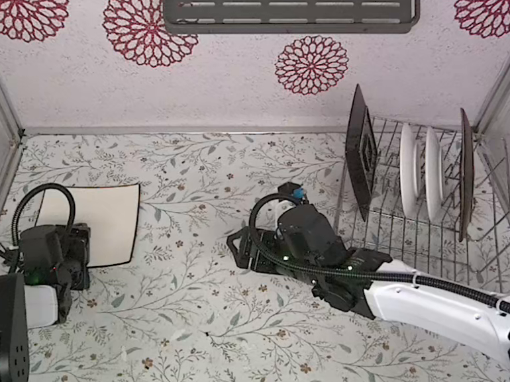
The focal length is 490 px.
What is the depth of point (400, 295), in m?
0.571
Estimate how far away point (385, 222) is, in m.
1.061
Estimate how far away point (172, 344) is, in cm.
89.9
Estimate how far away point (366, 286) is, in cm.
60.2
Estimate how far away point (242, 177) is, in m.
1.145
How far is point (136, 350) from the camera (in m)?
0.894
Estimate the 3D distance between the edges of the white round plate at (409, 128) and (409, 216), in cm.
17.9
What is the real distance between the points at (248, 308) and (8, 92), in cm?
76.1
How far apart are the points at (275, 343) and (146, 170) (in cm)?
49.7
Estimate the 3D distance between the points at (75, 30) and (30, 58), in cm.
13.9
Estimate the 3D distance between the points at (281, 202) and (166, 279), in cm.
32.8
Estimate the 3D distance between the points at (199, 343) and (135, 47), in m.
0.643
